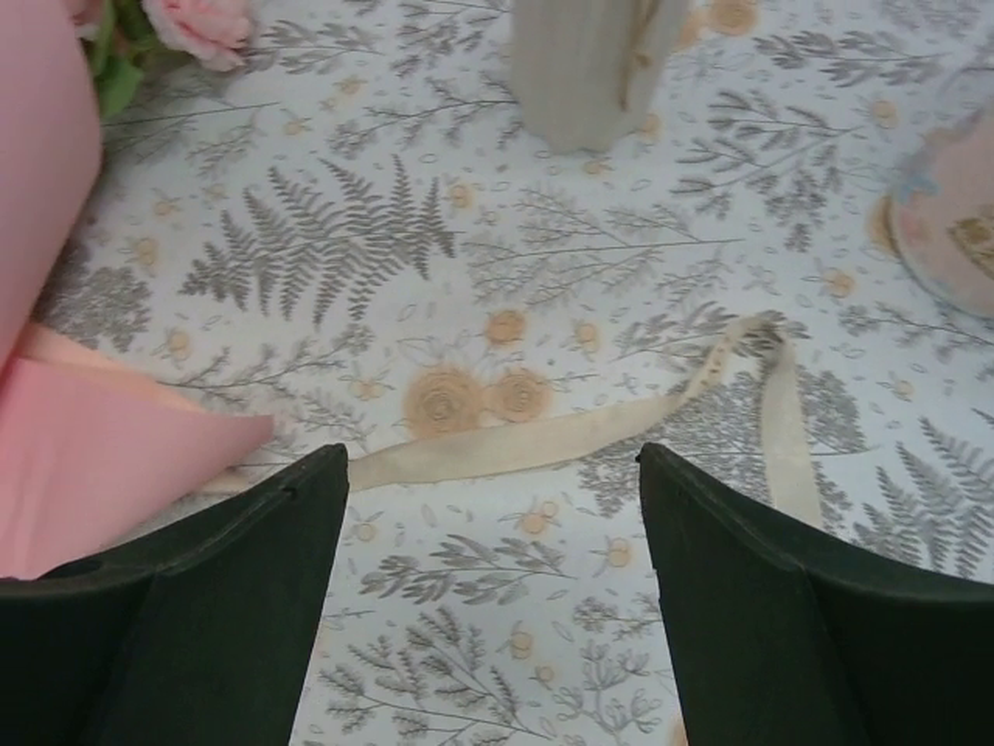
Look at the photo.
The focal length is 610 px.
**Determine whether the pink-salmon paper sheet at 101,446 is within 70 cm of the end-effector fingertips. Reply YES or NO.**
YES.

